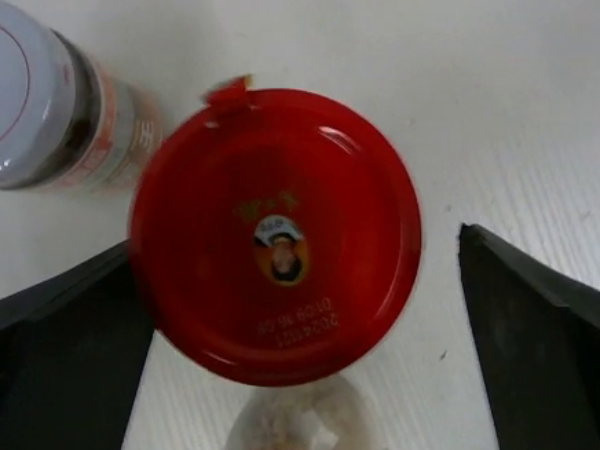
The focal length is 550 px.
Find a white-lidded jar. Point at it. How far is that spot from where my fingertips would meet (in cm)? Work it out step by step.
Where the fingertips would meet: pixel (312, 239), depth ≈ 14.9 cm
White-lidded jar: pixel (0, 106), depth ≈ 16.8 cm
Ahead = object depth - fingertip depth = 16.8 - 14.9 = 1.9 cm
Right of the fingertips ≈ -9.8 cm
Down from the fingertips ≈ -3.9 cm
Total distance = √(ahead² + right² + down²) = √(1.9² + (-9.8)² + (-3.9)²) = 10.7 cm
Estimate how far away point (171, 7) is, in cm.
27.1
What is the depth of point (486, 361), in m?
0.126
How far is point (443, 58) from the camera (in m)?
0.258
